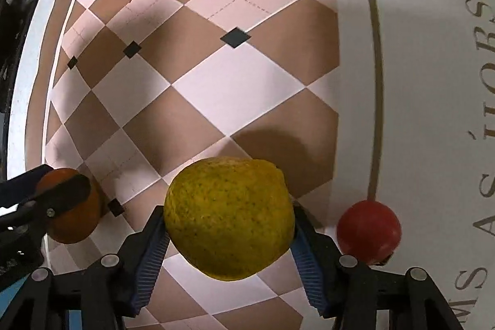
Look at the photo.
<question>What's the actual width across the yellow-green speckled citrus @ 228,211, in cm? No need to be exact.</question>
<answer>5cm</answer>
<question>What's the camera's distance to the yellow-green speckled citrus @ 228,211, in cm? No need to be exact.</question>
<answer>8cm</answer>
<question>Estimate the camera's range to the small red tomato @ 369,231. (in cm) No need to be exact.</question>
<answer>9cm</answer>
